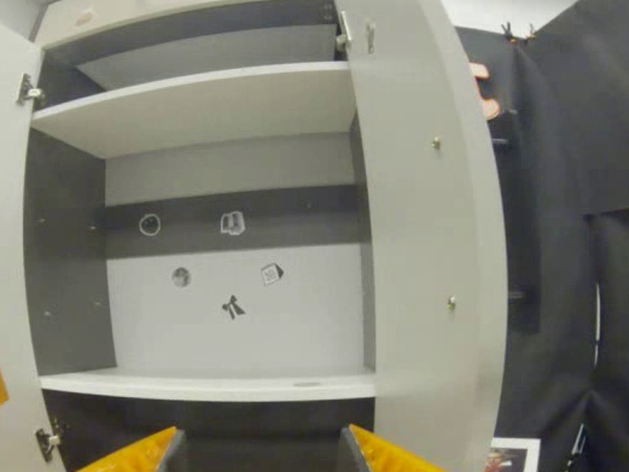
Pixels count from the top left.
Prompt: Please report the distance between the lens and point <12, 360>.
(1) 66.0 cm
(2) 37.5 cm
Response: (2) 37.5 cm

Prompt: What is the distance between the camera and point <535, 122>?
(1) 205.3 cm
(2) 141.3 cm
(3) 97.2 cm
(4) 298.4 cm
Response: (3) 97.2 cm

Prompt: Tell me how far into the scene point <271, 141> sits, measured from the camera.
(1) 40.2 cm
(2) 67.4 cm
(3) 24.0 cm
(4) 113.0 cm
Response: (2) 67.4 cm

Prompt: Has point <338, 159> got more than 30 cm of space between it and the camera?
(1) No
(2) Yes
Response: (2) Yes

